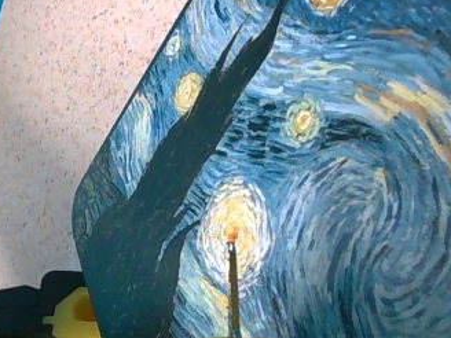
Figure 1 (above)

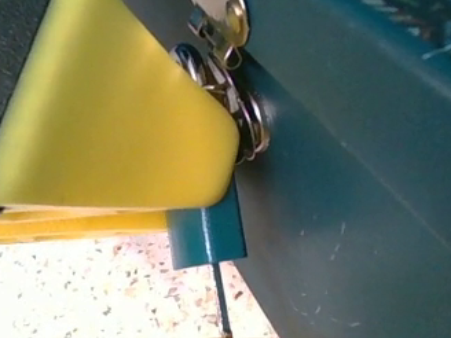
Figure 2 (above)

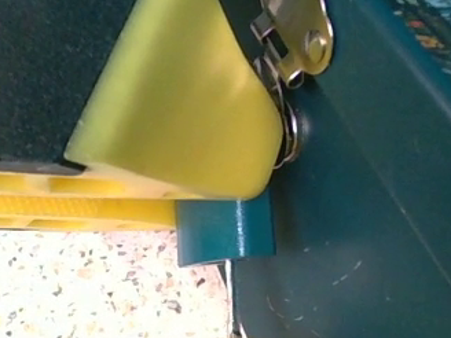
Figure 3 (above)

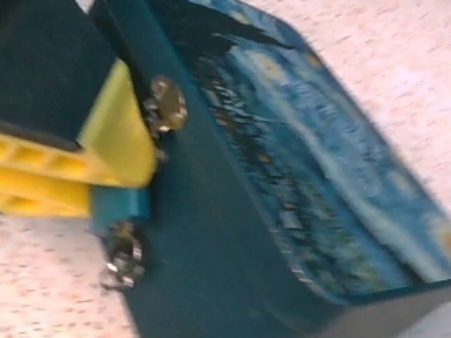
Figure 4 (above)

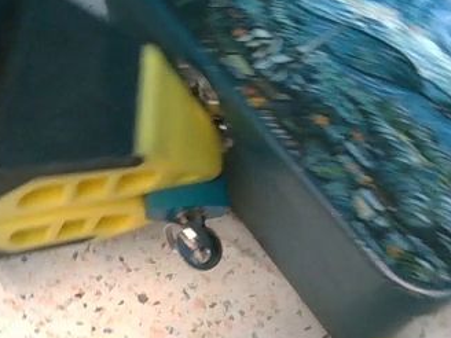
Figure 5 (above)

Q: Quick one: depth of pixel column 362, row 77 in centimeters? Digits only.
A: 14.7
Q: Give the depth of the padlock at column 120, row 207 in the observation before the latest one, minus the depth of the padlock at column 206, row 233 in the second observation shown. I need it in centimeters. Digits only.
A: 8.3
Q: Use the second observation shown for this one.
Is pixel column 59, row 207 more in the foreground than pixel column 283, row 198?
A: Yep
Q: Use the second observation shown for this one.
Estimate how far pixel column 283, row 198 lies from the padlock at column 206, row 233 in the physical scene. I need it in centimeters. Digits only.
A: 1.5
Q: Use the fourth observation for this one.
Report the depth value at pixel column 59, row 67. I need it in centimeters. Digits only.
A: 15.2
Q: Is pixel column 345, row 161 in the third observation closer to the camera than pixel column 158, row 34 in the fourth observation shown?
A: Yep
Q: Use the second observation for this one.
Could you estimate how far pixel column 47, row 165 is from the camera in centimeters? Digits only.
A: 7.1
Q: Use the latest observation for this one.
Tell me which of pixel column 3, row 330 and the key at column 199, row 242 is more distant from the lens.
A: pixel column 3, row 330
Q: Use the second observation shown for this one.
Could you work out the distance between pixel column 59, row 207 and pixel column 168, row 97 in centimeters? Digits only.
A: 2.4
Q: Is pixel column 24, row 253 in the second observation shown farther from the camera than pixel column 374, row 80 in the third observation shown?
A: Yep
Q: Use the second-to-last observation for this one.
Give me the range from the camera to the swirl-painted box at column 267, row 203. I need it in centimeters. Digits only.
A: 15.8
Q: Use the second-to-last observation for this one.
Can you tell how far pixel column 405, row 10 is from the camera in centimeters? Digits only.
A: 45.4
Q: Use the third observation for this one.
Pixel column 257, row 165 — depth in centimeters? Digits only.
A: 9.2
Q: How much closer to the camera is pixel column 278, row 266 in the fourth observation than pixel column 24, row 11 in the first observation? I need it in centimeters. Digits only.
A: 32.2
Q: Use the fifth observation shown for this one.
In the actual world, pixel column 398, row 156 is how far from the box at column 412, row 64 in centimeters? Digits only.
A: 3.0
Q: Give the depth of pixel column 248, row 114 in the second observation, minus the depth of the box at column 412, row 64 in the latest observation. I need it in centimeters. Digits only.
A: -5.4
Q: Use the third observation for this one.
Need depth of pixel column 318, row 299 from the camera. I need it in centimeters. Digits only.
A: 10.4
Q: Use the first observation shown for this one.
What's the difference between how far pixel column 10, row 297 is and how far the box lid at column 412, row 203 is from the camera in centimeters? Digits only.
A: 11.8
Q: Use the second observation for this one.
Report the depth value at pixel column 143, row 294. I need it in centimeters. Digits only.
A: 20.1
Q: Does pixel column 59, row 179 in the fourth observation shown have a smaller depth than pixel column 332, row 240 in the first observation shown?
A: Nope
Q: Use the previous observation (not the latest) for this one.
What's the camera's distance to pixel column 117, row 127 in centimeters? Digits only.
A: 16.5
